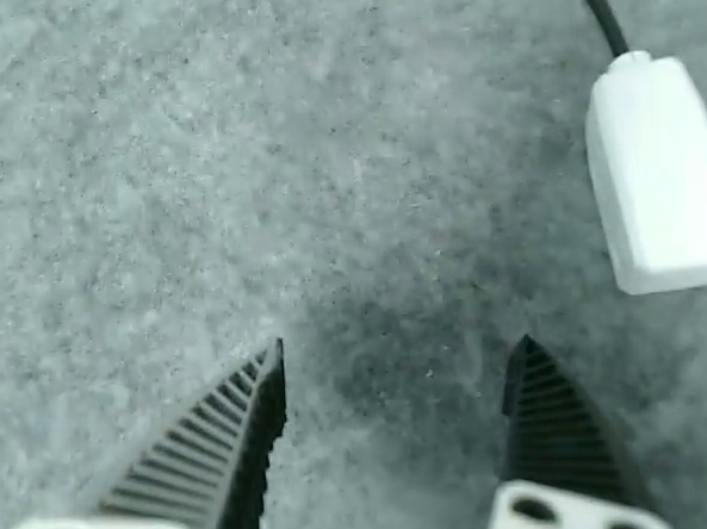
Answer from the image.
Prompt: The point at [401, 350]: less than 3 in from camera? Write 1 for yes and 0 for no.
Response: 0

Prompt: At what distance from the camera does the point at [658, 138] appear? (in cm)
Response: 11.7 cm

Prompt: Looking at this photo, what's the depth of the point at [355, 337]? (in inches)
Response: 5.7 in

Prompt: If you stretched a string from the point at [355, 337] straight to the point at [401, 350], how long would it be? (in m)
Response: 0.013 m

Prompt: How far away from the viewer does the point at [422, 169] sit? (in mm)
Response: 151 mm

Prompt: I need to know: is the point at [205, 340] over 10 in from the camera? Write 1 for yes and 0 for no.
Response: 0

